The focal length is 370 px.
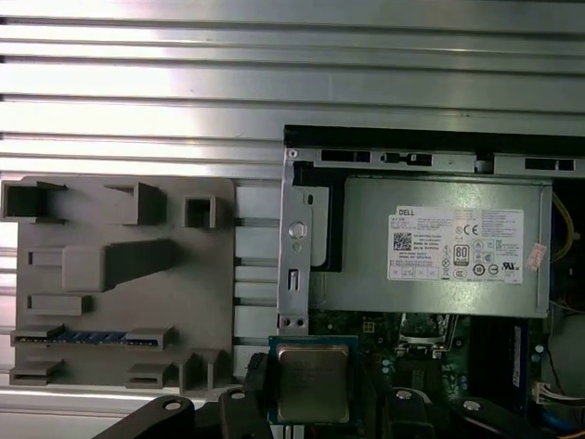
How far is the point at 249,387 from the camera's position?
115 millimetres

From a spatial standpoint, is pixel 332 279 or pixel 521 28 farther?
pixel 521 28

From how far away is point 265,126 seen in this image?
1.221ft

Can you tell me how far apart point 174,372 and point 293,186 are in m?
0.26

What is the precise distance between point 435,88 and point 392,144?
0.703ft

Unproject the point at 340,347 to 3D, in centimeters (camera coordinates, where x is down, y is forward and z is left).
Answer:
(5.3, 15.0, -2.0)

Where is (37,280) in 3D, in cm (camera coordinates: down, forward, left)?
(6.1, 36.4, 25.6)

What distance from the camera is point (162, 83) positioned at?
14.77 inches

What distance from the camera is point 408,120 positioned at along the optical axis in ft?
1.22

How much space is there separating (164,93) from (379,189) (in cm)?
26.9

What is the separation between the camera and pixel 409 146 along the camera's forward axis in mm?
199

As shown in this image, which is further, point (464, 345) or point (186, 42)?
point (186, 42)

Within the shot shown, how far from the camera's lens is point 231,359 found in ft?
1.19

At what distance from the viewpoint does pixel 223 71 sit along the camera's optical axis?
37.4 centimetres

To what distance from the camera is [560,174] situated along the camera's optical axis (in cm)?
20.0

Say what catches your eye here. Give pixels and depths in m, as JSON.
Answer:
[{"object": "white label", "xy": [457, 243], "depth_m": 0.209}]

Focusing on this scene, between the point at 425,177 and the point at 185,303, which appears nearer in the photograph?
the point at 425,177

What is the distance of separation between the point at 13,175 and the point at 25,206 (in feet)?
0.18
